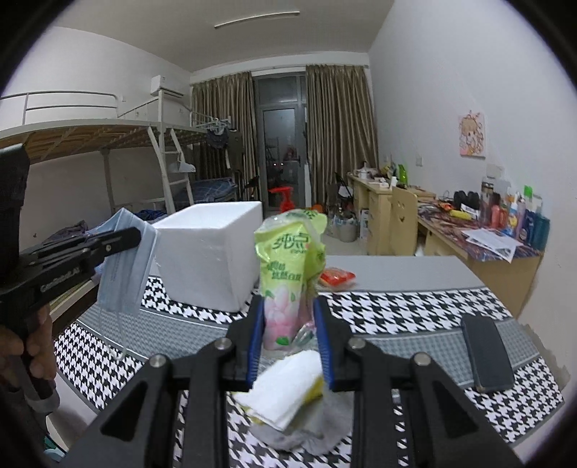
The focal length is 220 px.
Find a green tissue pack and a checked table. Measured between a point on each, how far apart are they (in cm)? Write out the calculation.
Green tissue pack: at (289, 266), depth ≈ 11.0 cm
Checked table: at (415, 310), depth ≈ 34.0 cm
Offset across the image ≈ 24.9 cm
Depth offset = 34.0 − 11.0 = 23.0 cm
Distance = √(offset across the image² + depth offset²) = √(24.9² + 23.0²) = 33.9 cm
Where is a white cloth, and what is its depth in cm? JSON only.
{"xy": [289, 391], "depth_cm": 19.1}
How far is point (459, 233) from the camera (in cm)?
67.8
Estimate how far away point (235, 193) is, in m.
3.661
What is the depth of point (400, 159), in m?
2.350
